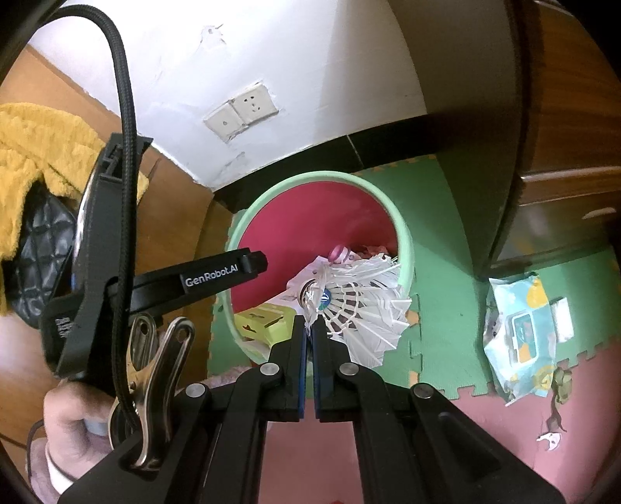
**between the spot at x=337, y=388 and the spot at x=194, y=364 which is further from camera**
The spot at x=194, y=364

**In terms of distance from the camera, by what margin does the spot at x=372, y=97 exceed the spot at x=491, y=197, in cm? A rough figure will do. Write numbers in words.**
Twenty centimetres

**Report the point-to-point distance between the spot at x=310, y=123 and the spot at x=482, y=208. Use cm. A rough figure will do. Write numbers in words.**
Forty-two centimetres

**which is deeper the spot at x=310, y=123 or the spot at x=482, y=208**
The spot at x=310, y=123

